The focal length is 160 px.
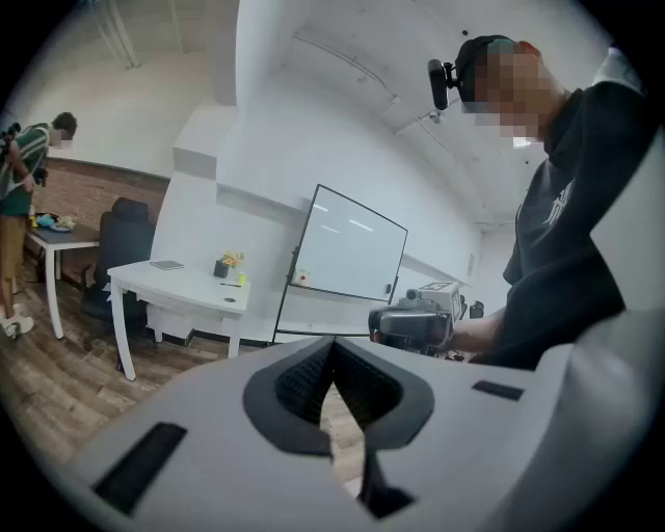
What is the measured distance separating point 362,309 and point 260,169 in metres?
1.870

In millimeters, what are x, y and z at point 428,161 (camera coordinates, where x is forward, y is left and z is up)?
(2008, -1547, 1605)

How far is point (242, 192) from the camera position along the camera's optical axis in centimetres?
124.8

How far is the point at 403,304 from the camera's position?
0.261 m

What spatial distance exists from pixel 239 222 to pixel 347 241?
1.000 m

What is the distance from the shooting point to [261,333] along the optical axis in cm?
146.7

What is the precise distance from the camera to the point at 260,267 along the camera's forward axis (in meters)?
1.402

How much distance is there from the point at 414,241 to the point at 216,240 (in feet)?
7.610

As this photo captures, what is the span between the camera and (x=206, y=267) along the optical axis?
41.88 inches

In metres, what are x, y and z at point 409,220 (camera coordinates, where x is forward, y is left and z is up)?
(1.947, -1.056, 0.557)

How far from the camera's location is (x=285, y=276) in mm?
1509

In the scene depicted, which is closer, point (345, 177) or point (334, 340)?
point (334, 340)

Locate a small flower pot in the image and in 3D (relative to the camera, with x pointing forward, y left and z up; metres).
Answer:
[220, 268], at (1.019, 0.818, -0.049)

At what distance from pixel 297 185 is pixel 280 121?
69.3 centimetres

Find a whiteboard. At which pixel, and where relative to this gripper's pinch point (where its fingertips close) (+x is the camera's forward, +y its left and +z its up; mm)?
[347,255], offset (1318, -140, 118)

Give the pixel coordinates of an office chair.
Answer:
[118, 243]

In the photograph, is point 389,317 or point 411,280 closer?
point 389,317

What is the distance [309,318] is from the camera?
5.393 ft

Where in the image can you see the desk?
[177, 283]

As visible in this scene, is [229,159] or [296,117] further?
[296,117]

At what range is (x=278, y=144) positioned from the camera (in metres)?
1.182
